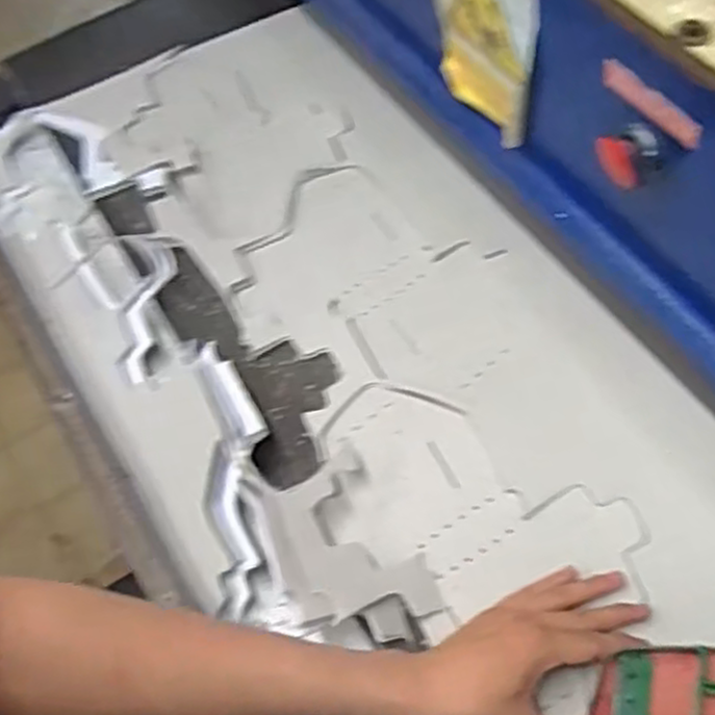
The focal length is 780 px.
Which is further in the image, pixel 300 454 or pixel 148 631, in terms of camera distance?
pixel 300 454

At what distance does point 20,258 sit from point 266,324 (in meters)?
0.313

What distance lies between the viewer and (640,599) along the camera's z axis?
0.540 m

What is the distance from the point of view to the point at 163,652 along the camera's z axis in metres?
0.467

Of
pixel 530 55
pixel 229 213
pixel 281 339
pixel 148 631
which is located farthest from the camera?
pixel 229 213

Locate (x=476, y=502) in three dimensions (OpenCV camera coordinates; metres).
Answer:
(0.098, 0.116, 0.614)

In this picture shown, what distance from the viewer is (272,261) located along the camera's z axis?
78.9cm

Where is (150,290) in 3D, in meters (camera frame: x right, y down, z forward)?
(-0.177, -0.061, 0.785)

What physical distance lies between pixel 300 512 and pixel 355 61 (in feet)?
1.729

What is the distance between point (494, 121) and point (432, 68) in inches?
3.63

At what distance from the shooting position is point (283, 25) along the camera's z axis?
0.969 metres

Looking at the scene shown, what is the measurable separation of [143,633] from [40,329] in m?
0.439

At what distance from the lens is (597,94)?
48.9 centimetres

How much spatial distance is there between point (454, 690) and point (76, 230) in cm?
62.4

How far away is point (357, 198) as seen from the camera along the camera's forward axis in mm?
805

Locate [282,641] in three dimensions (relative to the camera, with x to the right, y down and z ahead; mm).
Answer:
(-40, 175, 500)

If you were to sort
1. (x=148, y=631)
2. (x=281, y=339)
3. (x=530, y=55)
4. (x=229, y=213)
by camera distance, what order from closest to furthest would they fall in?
(x=148, y=631)
(x=530, y=55)
(x=281, y=339)
(x=229, y=213)

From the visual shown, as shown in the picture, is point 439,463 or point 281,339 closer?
point 439,463

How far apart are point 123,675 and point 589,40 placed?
17.93 inches

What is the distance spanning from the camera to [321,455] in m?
0.672

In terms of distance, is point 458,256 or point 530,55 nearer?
point 530,55

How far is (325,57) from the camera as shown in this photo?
920 millimetres

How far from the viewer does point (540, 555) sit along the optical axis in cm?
58.1
